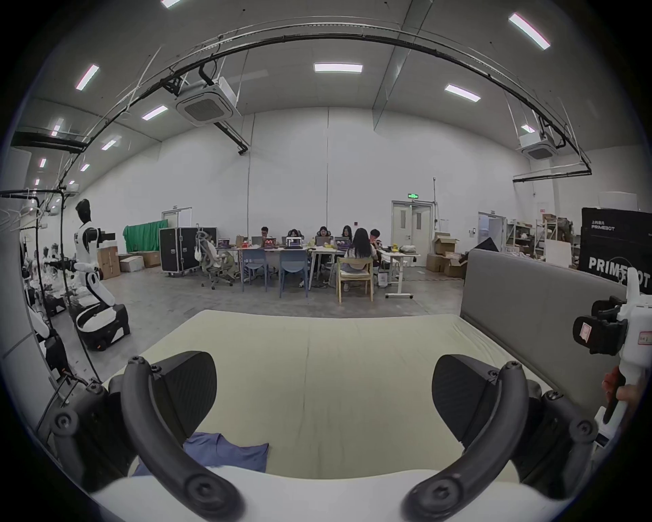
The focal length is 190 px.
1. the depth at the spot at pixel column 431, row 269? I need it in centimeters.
550 centimeters.
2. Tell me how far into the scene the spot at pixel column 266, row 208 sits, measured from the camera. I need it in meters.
5.89 meters.
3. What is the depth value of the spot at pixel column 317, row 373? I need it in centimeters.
74 centimeters.
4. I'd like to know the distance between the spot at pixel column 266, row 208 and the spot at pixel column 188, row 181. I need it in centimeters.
360 centimeters.
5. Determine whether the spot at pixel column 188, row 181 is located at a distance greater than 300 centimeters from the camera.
Yes.
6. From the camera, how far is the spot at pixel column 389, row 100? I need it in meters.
4.62 meters.
